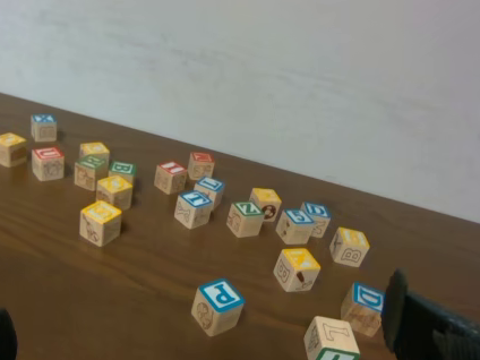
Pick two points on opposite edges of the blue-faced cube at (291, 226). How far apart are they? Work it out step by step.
True size ≈ 4.2 cm
Opposite edges: (276, 226), (314, 226)
Apparent size = 314 - 276 = 38 px
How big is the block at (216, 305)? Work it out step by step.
True size ≈ 4.3 cm
Opposite edges: (202, 286), (233, 326)
Apparent size = √((233 - 202)² + (326 - 286)²) = 51 px
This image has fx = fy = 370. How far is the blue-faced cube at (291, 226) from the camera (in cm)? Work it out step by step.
Distance from the camera = focal length × true size / apparent size = 370 × 4.2 / 38 = 40.9 cm
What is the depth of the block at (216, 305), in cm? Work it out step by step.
Distance from the camera = focal length × true size / apparent size = 370 × 4.3 / 51 = 31.2 cm
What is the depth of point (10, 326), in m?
0.089
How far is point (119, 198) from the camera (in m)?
0.406
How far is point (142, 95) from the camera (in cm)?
60.9
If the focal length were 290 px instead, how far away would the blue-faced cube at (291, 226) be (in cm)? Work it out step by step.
Distance from the camera = focal length × true size / apparent size = 290 × 4.2 / 38 = 32.1 cm
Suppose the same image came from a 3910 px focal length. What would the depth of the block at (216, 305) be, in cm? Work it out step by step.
Distance from the camera = focal length × true size / apparent size = 3910 × 4.3 / 51 = 329.7 cm
